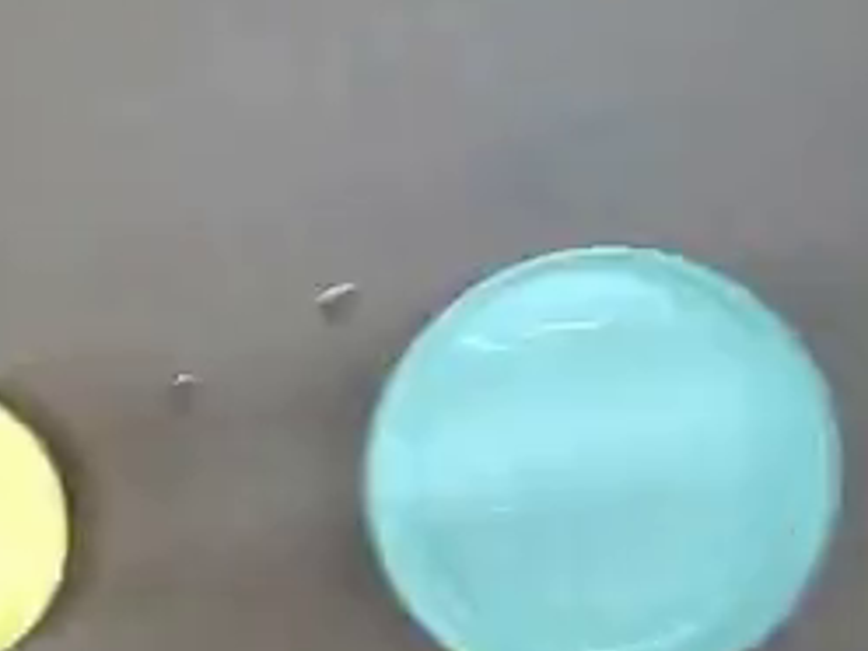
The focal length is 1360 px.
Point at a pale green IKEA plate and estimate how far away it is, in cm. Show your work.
Pixel: (607, 453)
Opposite edges: (365, 476), (838, 476)
Apparent size = 838 - 365 = 473 px
Real size ~ 18.5 cm
Depth = focal length * real size / apparent size = 1360 * 18.5 / 473 = 53.2 cm
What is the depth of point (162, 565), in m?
0.573
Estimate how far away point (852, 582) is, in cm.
54.9
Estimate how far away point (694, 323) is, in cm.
53.7
